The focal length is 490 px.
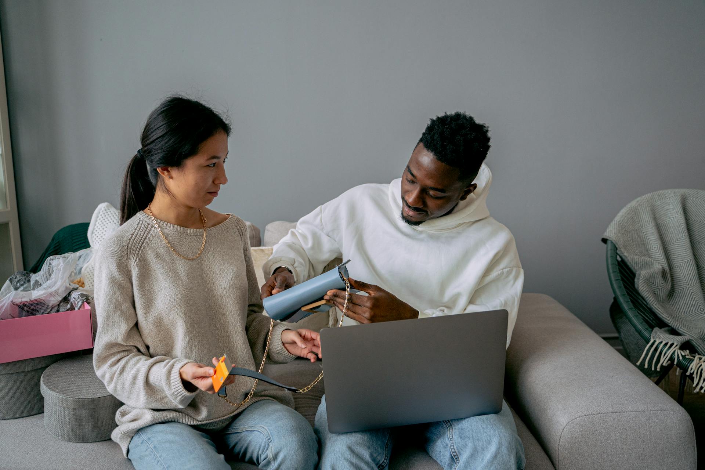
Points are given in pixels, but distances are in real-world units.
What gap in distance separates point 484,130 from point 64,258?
1264 mm

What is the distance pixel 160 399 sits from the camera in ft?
3.34

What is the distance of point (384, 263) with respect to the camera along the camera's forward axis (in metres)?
1.50

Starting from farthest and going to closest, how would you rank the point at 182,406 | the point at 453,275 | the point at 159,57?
1. the point at 159,57
2. the point at 453,275
3. the point at 182,406

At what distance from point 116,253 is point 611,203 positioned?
2385 millimetres

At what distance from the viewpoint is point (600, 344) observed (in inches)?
57.6

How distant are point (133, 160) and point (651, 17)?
97.7 inches

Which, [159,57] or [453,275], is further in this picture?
[159,57]

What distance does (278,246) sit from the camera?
1.50 m

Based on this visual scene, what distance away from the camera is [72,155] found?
2.26m

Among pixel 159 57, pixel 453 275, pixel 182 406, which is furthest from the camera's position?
pixel 159 57

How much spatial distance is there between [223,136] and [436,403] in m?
0.76

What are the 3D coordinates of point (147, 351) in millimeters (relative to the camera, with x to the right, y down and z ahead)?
(-446, 254, 1076)

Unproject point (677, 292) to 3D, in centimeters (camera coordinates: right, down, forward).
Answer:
(119, 21, 181)

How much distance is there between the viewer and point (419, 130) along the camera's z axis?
7.86ft

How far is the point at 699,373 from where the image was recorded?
154 cm

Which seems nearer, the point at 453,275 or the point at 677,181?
the point at 453,275

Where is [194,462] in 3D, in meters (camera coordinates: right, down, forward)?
(-0.30, 0.44, 0.95)

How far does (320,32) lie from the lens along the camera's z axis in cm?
227

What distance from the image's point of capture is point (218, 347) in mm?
1144

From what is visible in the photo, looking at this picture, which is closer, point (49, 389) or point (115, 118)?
point (49, 389)

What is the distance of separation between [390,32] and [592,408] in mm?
1810

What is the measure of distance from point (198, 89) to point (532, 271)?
189cm
